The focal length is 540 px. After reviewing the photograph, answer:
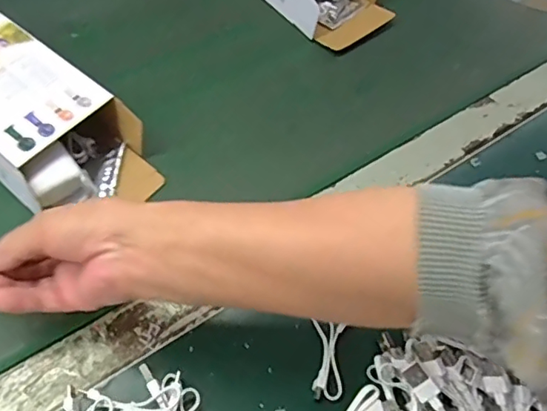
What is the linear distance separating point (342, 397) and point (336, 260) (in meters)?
0.136

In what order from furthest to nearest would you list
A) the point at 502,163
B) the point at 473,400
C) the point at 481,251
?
1. the point at 502,163
2. the point at 473,400
3. the point at 481,251

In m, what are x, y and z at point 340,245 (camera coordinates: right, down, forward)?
(0.034, 0.020, 0.281)

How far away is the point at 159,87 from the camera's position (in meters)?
0.509

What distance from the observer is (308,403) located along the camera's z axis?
367mm

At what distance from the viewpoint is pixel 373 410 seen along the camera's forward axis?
0.358 meters

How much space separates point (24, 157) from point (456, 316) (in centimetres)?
31.6

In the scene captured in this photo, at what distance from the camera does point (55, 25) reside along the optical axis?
21.23 inches

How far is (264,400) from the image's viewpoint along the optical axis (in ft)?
1.210

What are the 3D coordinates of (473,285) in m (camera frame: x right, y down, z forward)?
(0.100, 0.040, 0.280)

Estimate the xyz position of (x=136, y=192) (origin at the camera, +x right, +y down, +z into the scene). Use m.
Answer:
(-0.117, -0.011, 0.449)

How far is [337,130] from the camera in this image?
51.5cm

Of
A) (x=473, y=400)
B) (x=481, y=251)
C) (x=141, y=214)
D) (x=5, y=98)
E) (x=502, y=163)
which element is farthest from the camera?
(x=502, y=163)

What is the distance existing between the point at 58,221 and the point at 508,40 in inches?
22.19

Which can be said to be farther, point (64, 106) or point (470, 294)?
point (64, 106)

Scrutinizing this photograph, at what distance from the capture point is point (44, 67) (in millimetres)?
438

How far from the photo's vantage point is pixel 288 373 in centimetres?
37.8

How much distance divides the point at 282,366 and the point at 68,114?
25.3 cm

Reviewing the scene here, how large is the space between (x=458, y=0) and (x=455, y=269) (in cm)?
47.1

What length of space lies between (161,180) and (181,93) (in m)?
0.104

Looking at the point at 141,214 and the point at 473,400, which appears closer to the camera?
the point at 141,214

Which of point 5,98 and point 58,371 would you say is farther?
point 5,98

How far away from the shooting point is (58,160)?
423mm
